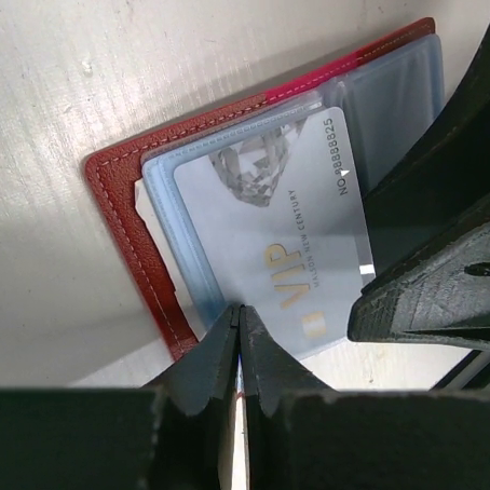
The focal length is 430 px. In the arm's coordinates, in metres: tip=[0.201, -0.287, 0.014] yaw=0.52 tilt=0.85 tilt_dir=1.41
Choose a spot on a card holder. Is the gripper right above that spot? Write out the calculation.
Card holder: pixel (113, 167)
Spot straight below the gripper: (226, 308)
Gap right in the picture ≈ -0.038 m
Gap up in the picture ≈ 0.052 m
Picture right, in the arm's axes = (cos(yaw), sin(yaw)) = (cos(0.52), sin(0.52)) = (0.868, 0.497)
Picture up, in the arm's axes = (-sin(yaw), cos(yaw)) = (-0.497, 0.868)
Move = gap right × picture right + gap up × picture up = -0.038 × (0.868, 0.497) + 0.052 × (-0.497, 0.868) = (-0.059, 0.026) m
New position = tip + move = (0.201, -0.287) + (-0.059, 0.026) = (0.142, -0.261) m
Distance to move = √((-0.059)² + 0.026²) = 0.064 m
Lined up (within 0.02 m)? 0.064 ≥ 0.02, so no
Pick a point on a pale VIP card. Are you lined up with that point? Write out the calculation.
Pale VIP card: pixel (274, 202)
Spot straight below the gripper: (226, 308)
Gap right in the picture ≈ 0.009 m
Gap up in the picture ≈ 0.040 m
Picture right, in the arm's axes = (cos(yaw), sin(yaw)) = (cos(0.52), sin(0.52)) = (0.868, 0.497)
Picture up, in the arm's axes = (-sin(yaw), cos(yaw)) = (-0.497, 0.868)
Move = gap right × picture right + gap up × picture up = 0.009 × (0.868, 0.497) + 0.040 × (-0.497, 0.868) = (-0.012, 0.039) m
New position = tip + move = (0.201, -0.287) + (-0.012, 0.039) = (0.189, -0.248) m
Distance to move = √((-0.012)² + 0.039²) = 0.041 m
Lined up (within 0.02 m)? 0.041 ≥ 0.02, so no
